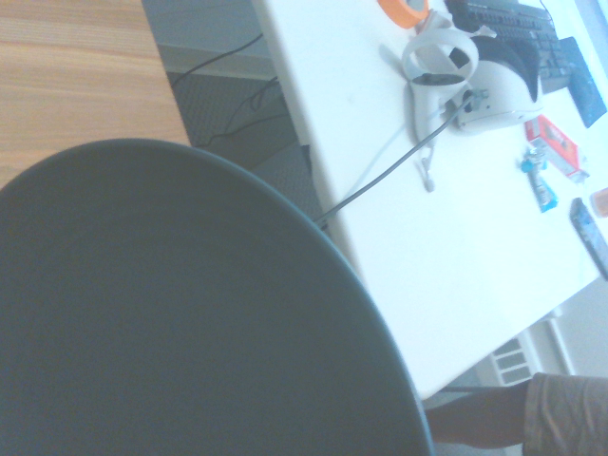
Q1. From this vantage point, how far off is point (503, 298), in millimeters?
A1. Approximately 705 millimeters

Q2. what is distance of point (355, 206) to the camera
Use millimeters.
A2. Approximately 566 millimeters

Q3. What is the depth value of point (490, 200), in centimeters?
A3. Approximately 76.8 centimeters

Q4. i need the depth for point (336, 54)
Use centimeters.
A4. Approximately 62.5 centimeters

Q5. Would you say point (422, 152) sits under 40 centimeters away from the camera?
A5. No

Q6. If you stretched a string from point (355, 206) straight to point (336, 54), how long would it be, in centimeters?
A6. Approximately 17.8 centimeters

